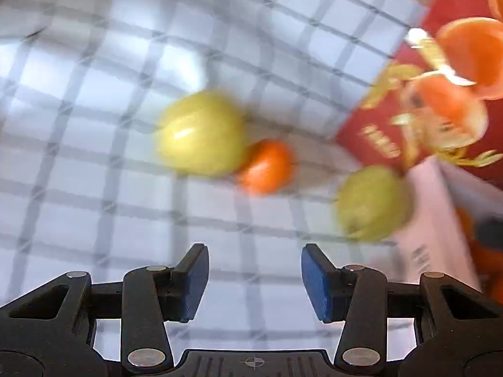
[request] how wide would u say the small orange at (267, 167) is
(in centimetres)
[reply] Roughly 3.6 centimetres.
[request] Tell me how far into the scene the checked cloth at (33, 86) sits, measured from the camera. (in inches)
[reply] 8.7 inches, roughly.
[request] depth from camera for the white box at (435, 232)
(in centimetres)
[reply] It's 26.0 centimetres away.
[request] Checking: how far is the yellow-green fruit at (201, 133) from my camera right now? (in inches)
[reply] Roughly 9.0 inches.
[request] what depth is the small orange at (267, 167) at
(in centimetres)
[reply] It's about 25.4 centimetres away.
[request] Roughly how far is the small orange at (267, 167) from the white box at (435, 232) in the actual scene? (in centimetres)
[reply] About 14.5 centimetres.
